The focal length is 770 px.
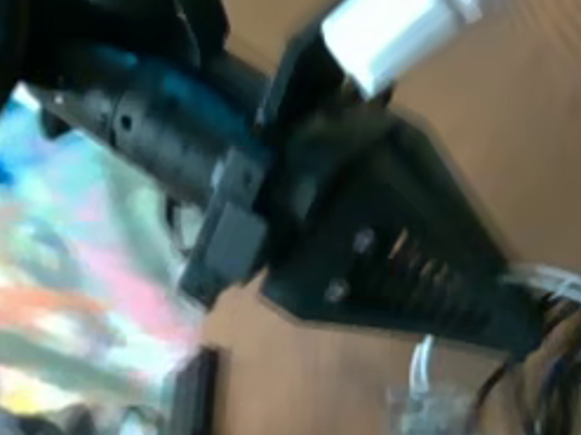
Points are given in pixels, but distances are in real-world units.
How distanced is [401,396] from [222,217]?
0.264 m

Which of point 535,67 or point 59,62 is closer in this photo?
point 59,62

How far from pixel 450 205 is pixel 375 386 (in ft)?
0.837

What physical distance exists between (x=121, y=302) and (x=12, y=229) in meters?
0.205

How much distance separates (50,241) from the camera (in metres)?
1.140

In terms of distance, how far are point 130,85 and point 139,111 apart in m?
0.010

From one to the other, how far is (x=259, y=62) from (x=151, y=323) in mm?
498

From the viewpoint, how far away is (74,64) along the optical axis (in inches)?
10.39

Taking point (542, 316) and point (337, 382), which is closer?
point (542, 316)

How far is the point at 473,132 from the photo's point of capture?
534mm

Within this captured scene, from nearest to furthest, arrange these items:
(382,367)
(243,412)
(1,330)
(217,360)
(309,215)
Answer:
1. (309,215)
2. (382,367)
3. (243,412)
4. (217,360)
5. (1,330)

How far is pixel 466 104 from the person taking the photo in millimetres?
563

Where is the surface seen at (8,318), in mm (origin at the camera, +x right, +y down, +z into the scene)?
(-466, 166, 1232)

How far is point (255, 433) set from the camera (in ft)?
1.923

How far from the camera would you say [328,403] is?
0.520 metres

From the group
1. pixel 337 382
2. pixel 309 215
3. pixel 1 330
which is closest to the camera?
pixel 309 215

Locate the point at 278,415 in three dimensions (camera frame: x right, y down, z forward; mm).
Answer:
(-10, 146, 572)

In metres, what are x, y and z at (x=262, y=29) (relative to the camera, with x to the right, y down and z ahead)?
(-0.036, -0.230, 0.923)

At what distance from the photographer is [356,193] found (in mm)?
236

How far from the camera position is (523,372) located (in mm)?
379

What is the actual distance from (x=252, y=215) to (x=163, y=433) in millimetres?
498

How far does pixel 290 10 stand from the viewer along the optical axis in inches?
35.73
